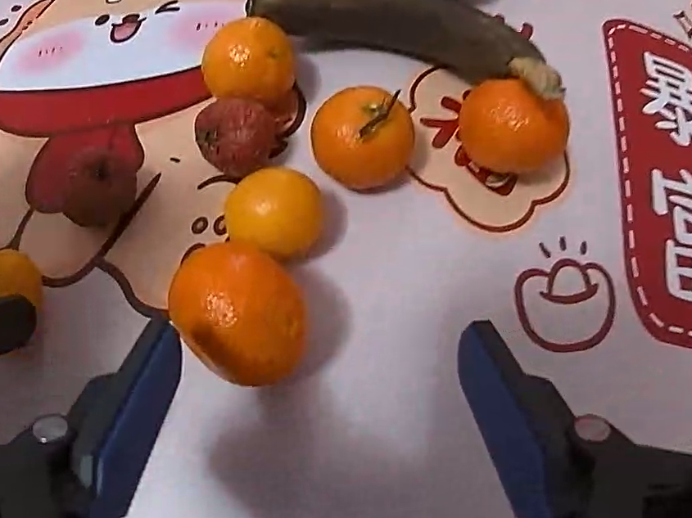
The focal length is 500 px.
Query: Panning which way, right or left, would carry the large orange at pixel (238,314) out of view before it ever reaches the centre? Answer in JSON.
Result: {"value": "right"}
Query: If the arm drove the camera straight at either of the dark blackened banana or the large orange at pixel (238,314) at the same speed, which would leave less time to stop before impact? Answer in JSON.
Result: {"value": "the large orange"}
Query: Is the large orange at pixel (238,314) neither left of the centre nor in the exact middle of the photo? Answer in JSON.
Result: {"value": "no"}
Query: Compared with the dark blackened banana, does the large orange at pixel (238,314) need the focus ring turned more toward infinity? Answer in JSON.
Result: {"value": "no"}
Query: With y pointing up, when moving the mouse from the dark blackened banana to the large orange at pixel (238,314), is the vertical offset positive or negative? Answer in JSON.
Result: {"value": "negative"}
